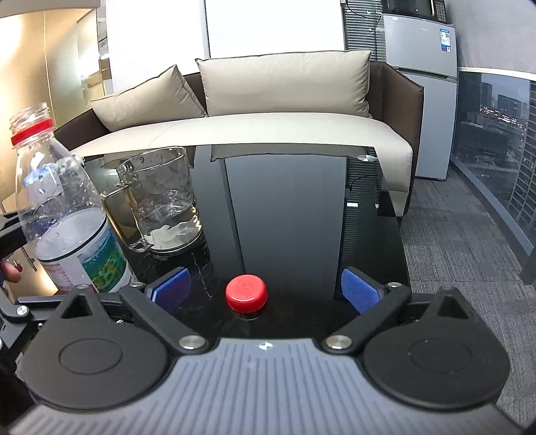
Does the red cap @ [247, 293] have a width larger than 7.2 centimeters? No
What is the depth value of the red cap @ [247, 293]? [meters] 0.187 meters
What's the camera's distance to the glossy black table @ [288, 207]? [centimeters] 32.9 centimeters
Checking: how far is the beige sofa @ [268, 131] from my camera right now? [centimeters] 85.1 centimeters
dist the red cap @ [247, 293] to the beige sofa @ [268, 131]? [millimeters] 754 millimeters
